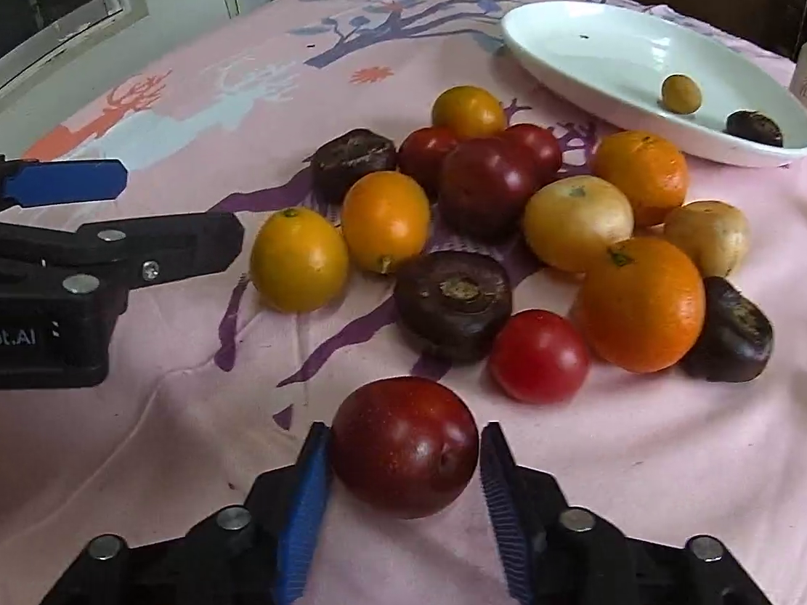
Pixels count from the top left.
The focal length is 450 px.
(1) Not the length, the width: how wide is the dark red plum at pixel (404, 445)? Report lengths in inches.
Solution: 1.5 inches.
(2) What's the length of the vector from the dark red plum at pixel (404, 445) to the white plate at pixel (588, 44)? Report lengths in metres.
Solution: 0.380 metres.
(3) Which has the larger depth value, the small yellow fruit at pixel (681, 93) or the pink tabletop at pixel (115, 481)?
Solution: The small yellow fruit.
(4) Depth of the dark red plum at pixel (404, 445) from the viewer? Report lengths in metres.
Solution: 0.104 metres.
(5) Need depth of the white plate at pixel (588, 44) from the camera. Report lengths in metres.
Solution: 0.315 metres.
